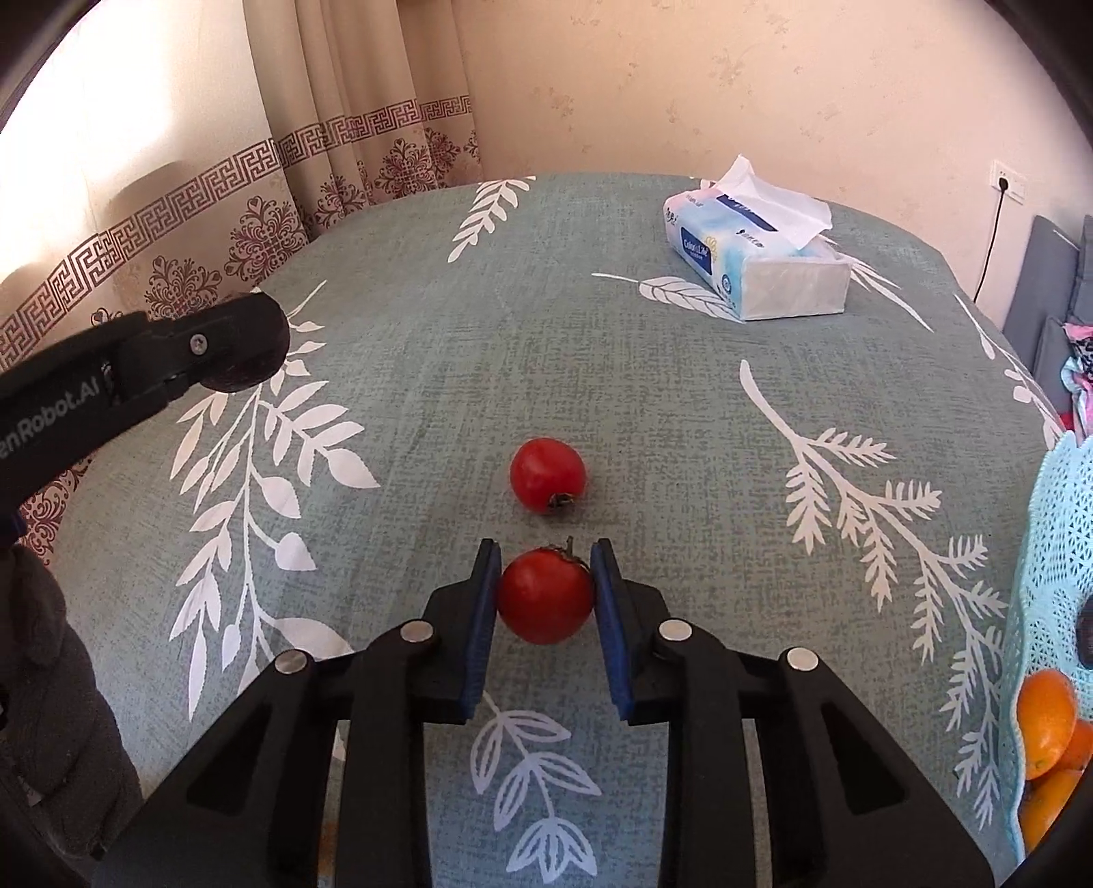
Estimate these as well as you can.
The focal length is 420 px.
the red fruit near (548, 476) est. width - 2.8 cm
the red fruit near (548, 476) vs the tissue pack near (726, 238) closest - The red fruit
